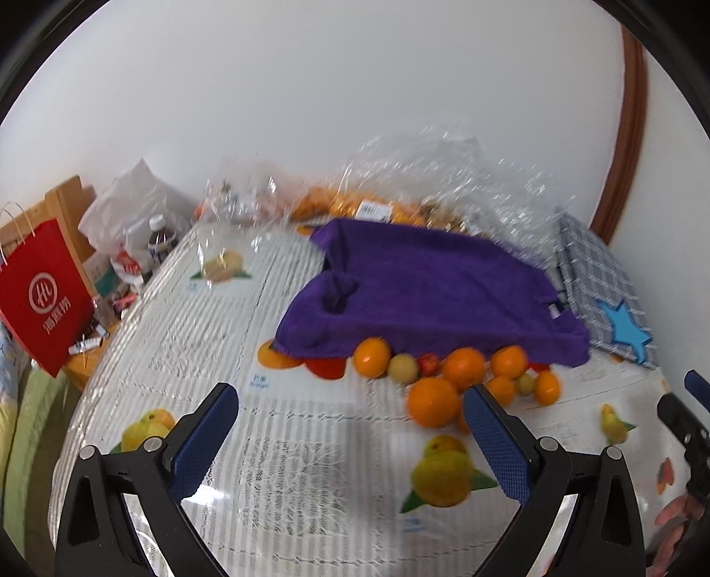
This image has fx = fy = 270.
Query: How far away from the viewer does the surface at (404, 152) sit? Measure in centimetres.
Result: roughly 42.7 centimetres
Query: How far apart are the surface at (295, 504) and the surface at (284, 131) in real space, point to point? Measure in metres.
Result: roughly 0.565 metres
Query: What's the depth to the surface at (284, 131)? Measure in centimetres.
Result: roughly 43.8 centimetres
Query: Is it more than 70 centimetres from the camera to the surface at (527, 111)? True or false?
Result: false
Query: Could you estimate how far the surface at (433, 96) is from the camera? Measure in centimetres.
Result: roughly 38.5 centimetres
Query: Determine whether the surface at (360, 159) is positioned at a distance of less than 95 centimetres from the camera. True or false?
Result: true
